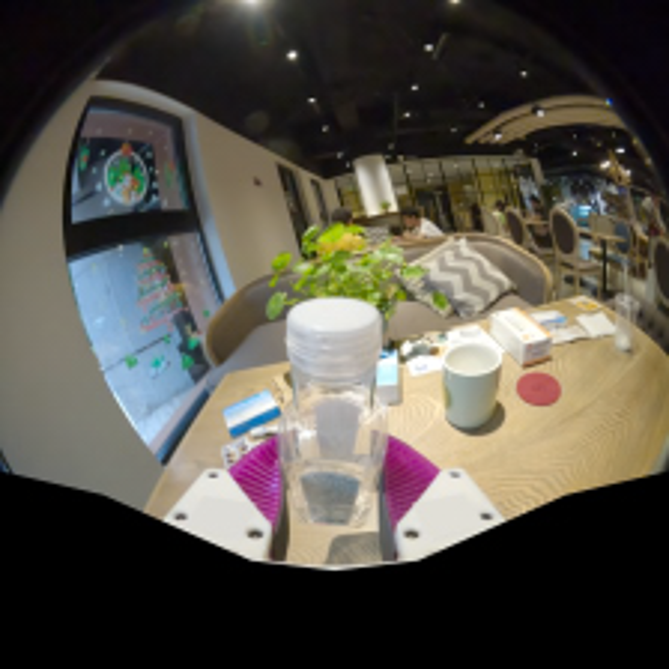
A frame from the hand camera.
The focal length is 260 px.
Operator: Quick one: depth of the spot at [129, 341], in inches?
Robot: 35.3 inches.
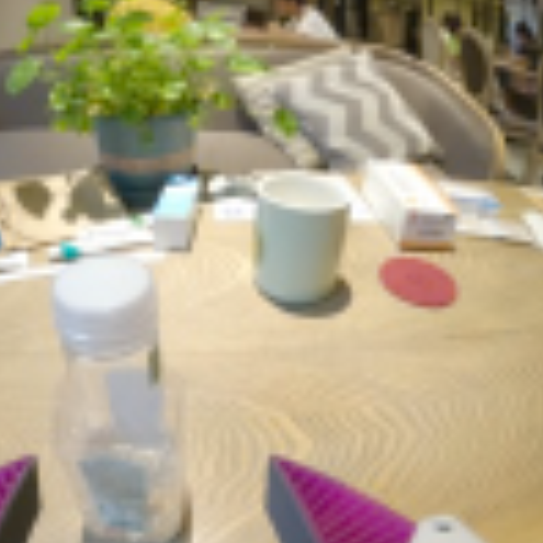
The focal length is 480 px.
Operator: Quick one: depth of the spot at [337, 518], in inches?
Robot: 4.6 inches.
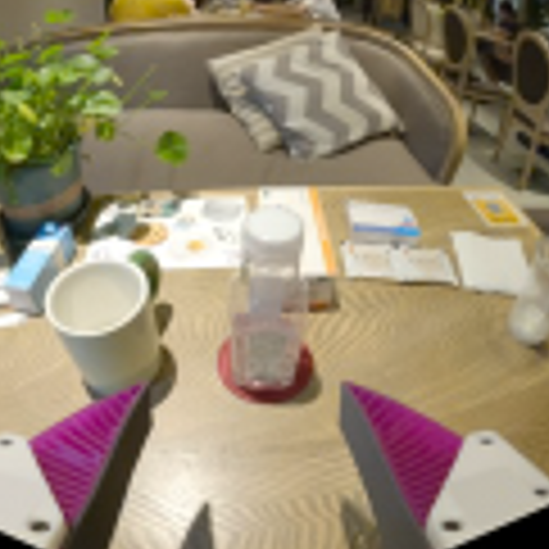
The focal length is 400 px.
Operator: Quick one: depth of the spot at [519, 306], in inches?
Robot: 15.2 inches.
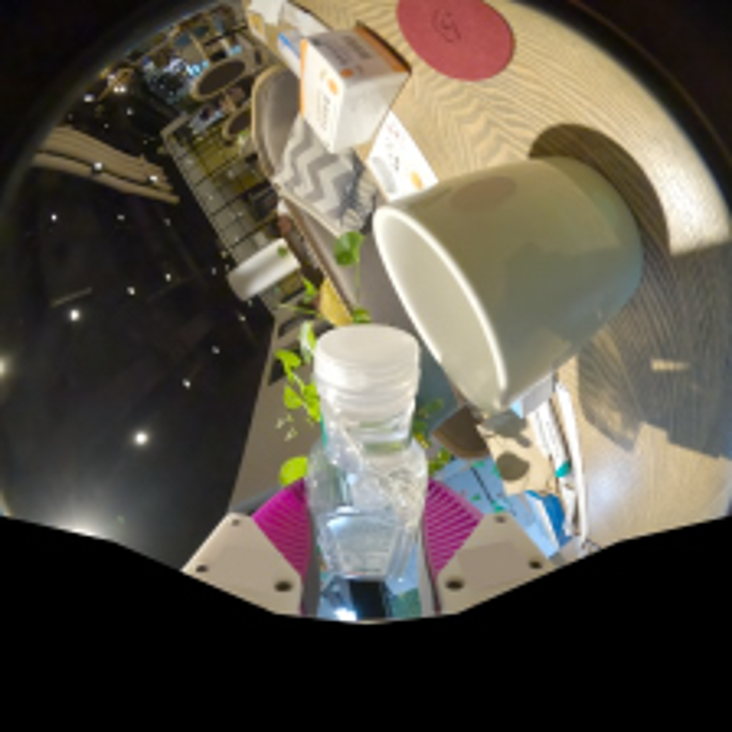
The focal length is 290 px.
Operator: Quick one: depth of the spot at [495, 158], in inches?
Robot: 4.9 inches.
